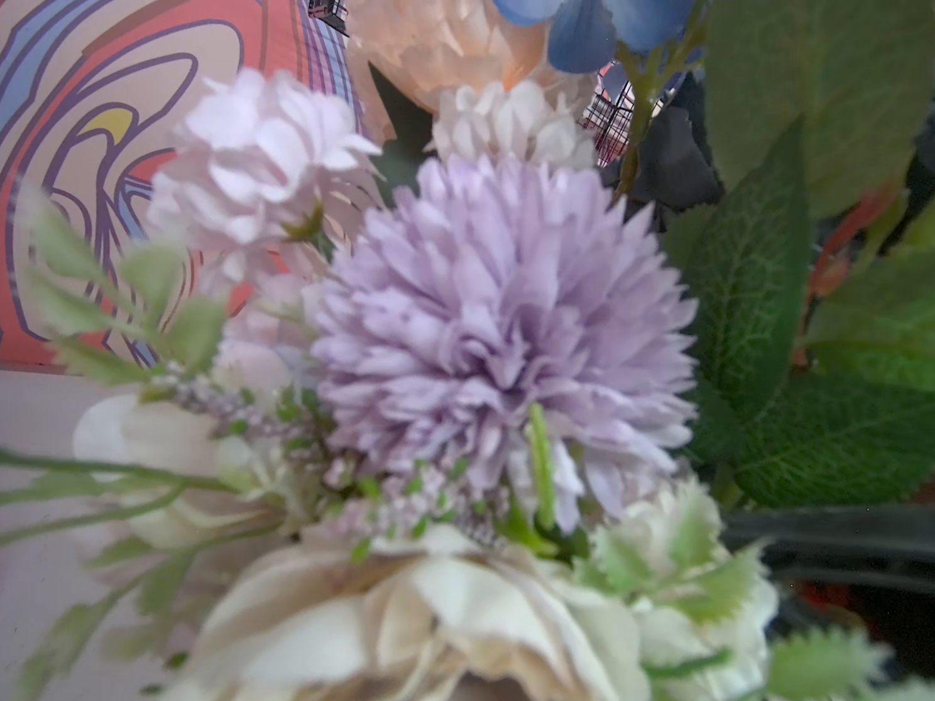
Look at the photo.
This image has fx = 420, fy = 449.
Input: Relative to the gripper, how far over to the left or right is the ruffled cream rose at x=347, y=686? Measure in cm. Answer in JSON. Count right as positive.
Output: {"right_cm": -2.0}
